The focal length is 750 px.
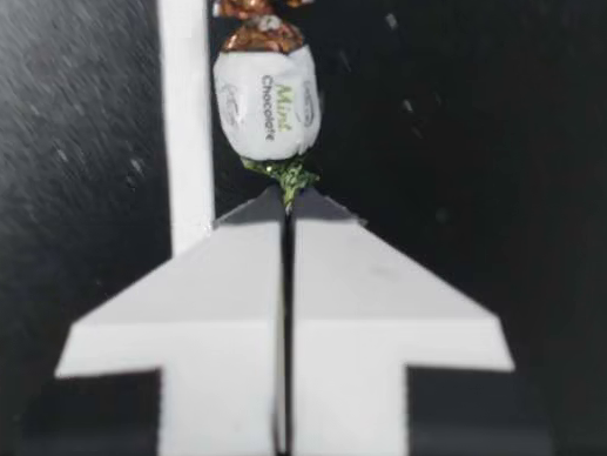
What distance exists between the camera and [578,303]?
0.171 metres

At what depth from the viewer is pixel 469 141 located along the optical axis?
0.519ft

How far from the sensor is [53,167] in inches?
6.17

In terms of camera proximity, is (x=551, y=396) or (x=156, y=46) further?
(x=551, y=396)

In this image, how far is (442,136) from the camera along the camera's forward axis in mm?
158

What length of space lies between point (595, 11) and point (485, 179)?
0.131 ft

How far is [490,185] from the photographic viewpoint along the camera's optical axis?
0.529ft

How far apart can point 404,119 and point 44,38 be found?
0.076 metres

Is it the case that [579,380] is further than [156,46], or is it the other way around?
[579,380]

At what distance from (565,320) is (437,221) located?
3.9cm

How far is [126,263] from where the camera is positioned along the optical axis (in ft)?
0.537

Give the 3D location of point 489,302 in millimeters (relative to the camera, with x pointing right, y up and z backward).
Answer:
(41, -17, -169)

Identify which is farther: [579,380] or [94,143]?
[579,380]

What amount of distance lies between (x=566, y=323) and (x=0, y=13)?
139 mm

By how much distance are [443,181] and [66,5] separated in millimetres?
86

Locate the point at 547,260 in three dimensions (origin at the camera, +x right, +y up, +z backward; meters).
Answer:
(0.054, -0.007, -0.167)

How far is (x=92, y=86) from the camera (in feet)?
0.499

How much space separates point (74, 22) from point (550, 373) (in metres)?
0.130

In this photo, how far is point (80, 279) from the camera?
0.540 ft

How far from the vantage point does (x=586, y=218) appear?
16.5 centimetres

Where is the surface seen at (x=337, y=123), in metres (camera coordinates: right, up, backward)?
(0.007, 0.022, -0.156)
